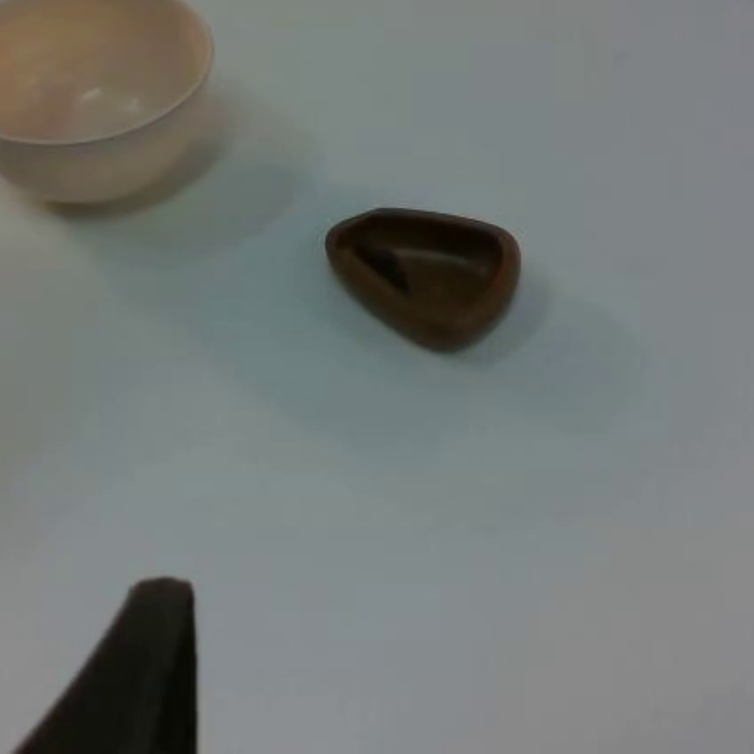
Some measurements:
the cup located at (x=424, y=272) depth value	0.532 m.
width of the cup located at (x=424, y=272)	0.091 m.
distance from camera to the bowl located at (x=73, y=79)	0.633 m.
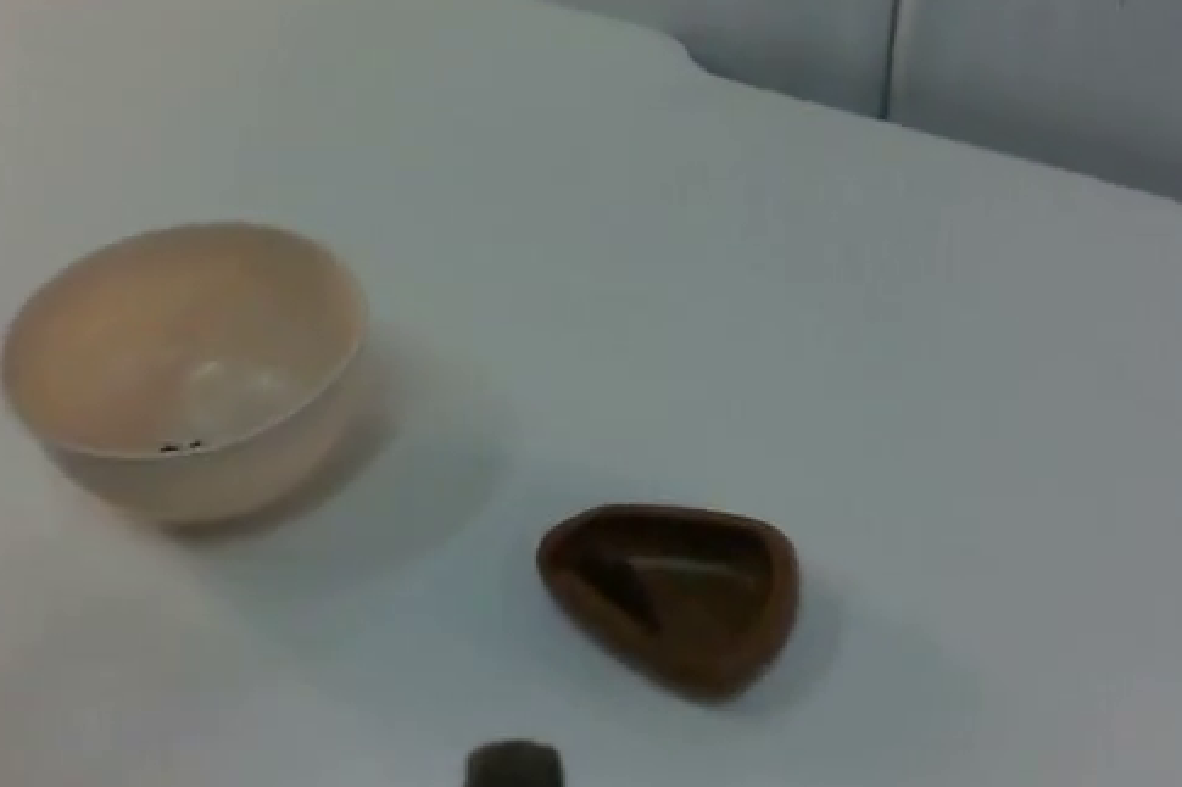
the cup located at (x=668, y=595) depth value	0.538 m.
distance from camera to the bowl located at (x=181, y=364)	0.650 m.
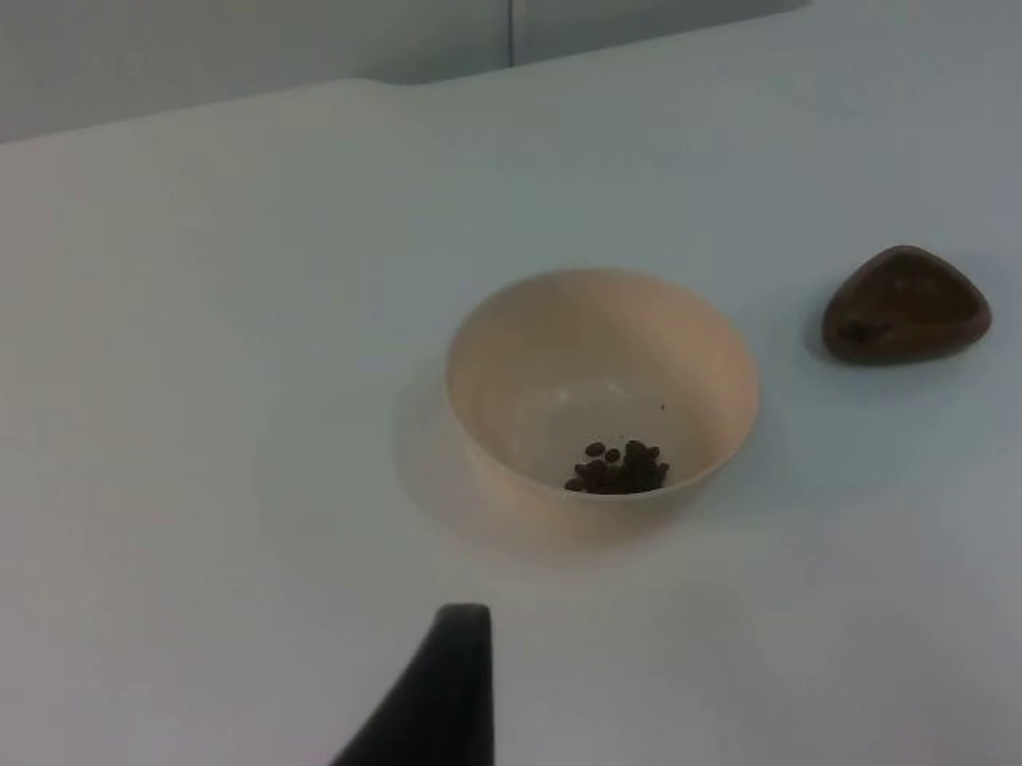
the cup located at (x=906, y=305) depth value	0.562 m.
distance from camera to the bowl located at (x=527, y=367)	0.507 m.
